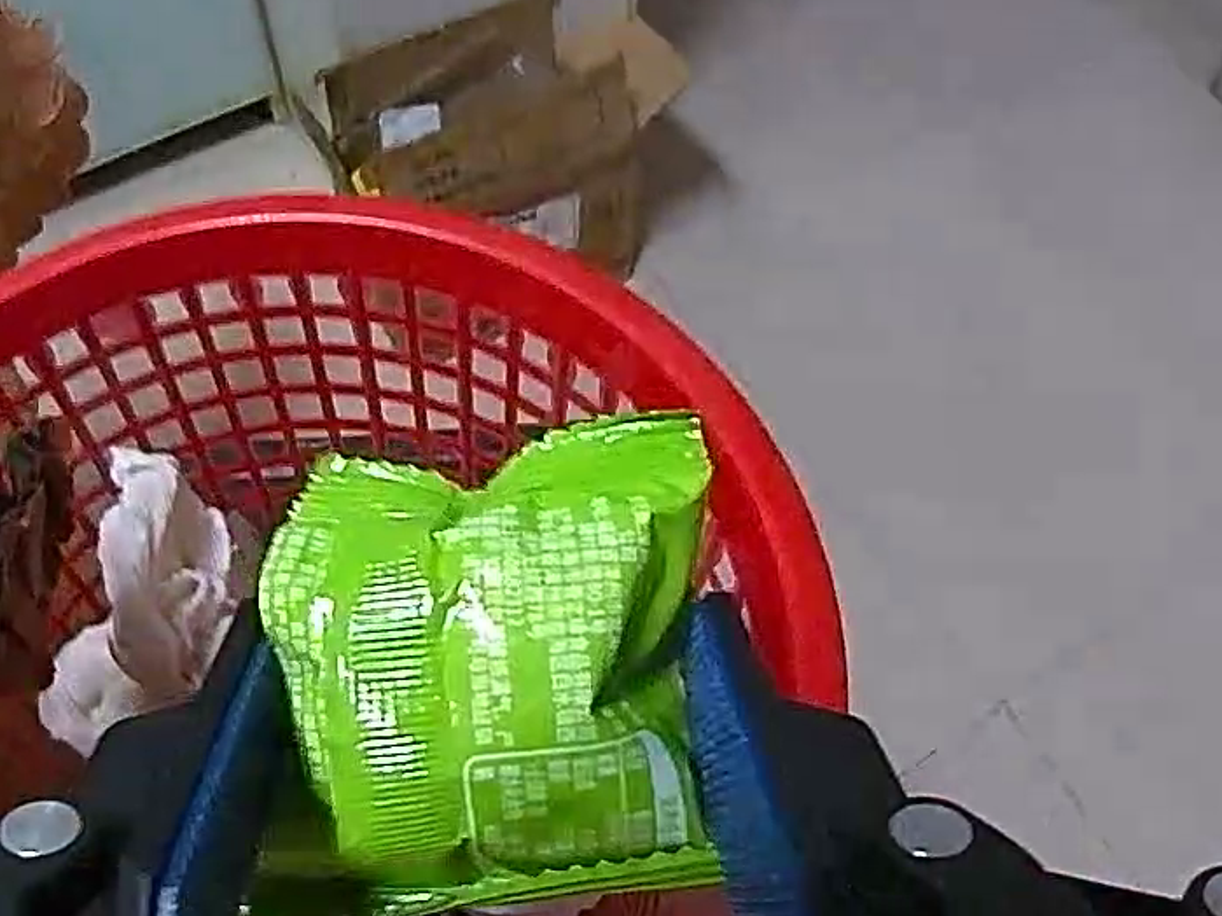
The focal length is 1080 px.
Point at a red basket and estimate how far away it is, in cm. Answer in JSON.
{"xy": [238, 341], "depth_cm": 24.1}
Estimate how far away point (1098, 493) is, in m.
0.91
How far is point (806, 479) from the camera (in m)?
0.95
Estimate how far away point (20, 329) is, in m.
0.22
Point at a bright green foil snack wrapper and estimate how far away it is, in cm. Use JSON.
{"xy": [481, 680], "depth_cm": 10.1}
